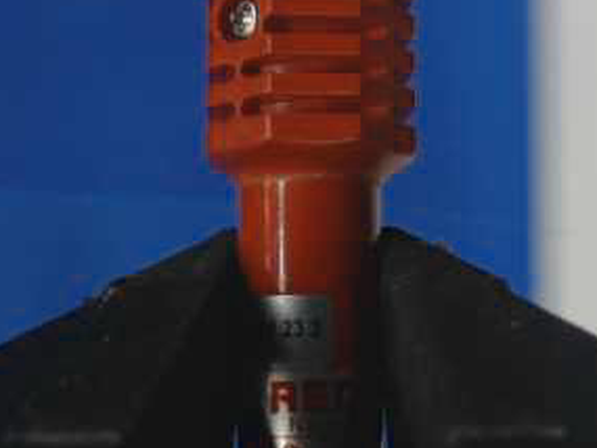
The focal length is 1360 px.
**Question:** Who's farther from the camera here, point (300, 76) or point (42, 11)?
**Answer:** Point (42, 11)

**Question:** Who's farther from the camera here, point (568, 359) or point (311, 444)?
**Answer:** Point (311, 444)

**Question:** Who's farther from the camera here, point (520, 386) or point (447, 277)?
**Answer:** Point (447, 277)

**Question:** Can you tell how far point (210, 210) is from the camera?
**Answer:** 0.318 m

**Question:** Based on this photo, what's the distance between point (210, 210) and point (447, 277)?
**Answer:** 0.195 m

